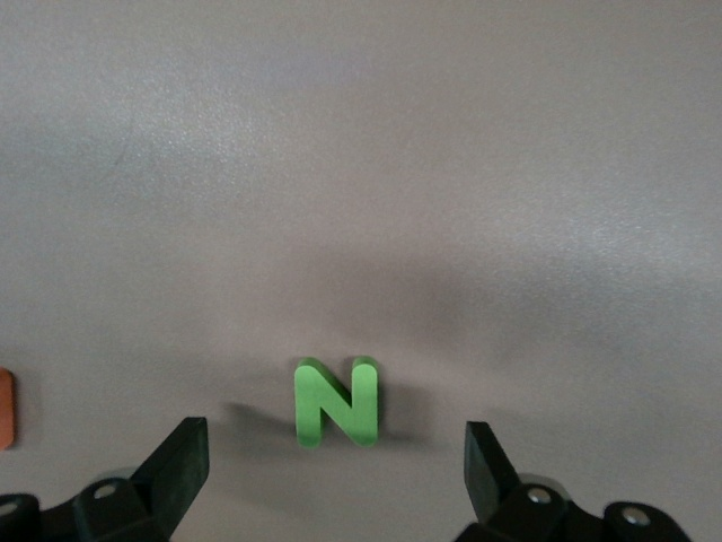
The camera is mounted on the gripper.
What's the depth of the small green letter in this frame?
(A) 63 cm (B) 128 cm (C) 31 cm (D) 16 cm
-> D
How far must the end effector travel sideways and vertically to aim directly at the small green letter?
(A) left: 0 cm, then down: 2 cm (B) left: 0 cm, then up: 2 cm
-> B
